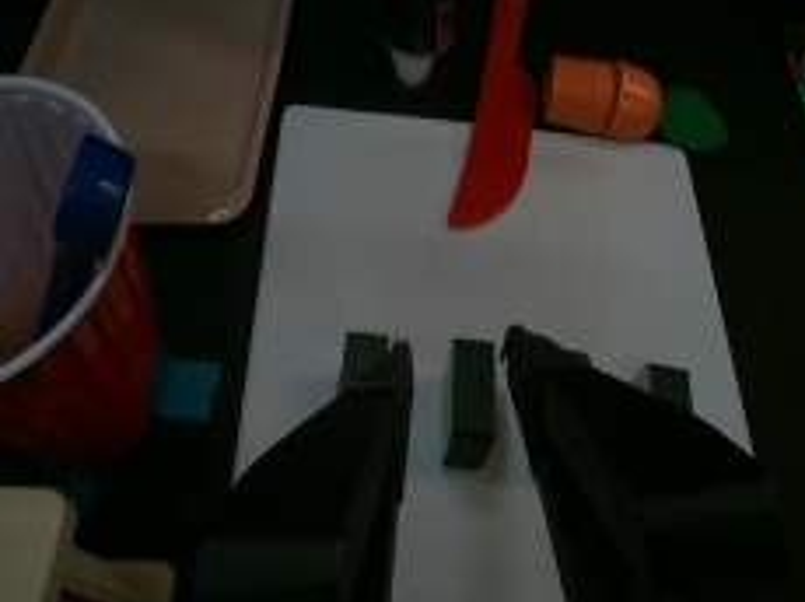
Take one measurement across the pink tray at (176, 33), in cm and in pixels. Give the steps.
Physical size ≈ 14.3 cm
Opposite edges: (37, 29), (273, 81)
Size in the image = √((273 − 37)² + (81 − 29)²) = 242 px
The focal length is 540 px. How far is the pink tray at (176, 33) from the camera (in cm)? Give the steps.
Distance from the camera = focal length × physical size / size in the image = 540 × 14.3 / 242 = 31.9 cm
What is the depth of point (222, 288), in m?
0.28
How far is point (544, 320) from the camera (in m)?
0.29
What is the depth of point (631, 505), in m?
0.07
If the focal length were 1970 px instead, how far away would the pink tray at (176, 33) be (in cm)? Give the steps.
Distance from the camera = focal length × physical size / size in the image = 1970 × 14.3 / 242 = 116.4 cm
